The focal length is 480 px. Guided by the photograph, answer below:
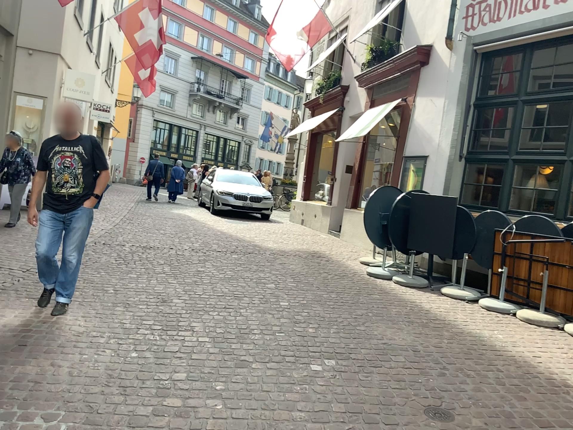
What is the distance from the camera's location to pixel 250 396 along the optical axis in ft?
9.09

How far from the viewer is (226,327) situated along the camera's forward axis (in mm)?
3930

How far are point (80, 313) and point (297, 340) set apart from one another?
1.80 meters

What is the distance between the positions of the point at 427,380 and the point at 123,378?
1.96 metres

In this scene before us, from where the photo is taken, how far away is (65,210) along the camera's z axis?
12.6ft

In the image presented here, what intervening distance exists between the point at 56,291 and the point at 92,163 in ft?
3.68

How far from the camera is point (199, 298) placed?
472cm

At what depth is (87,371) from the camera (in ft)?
9.55

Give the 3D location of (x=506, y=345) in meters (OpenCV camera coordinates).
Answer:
(1.92, 1.11, 4.09)

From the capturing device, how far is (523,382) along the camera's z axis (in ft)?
10.8

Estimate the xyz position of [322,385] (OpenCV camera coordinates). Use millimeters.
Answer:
(253, 1067, 3000)

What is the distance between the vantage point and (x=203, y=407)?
103 inches

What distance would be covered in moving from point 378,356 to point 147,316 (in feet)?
6.32

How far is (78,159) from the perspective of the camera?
3814 millimetres

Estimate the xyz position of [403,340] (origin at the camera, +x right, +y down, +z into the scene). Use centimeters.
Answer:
(100, 104, 395)

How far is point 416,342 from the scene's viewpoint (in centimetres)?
393
